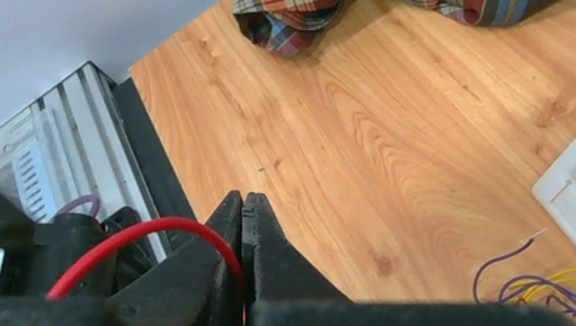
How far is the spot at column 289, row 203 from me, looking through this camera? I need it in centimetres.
47.6 cm.
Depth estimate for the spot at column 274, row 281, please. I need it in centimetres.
8.5 cm.
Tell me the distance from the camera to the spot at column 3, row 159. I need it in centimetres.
63.0 cm.
